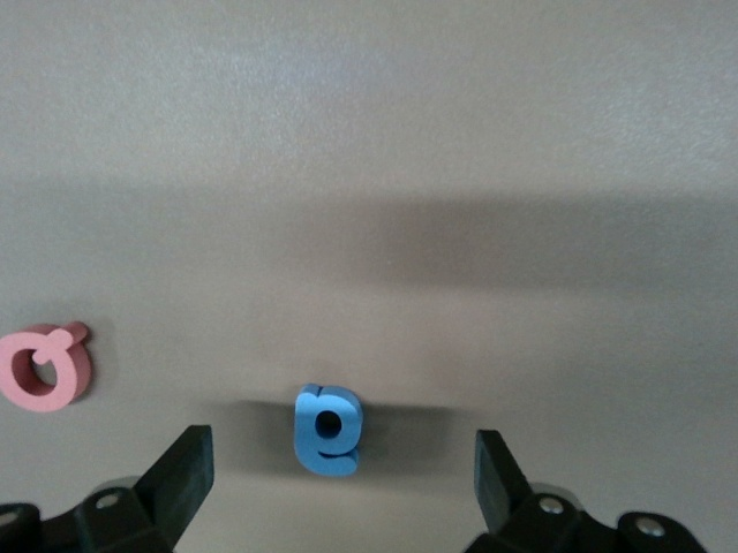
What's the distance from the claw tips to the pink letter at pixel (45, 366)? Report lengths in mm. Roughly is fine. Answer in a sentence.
The gap is 118 mm.

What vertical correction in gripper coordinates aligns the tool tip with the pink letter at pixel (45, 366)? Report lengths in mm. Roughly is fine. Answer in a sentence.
It's 29 mm up in the gripper's frame.

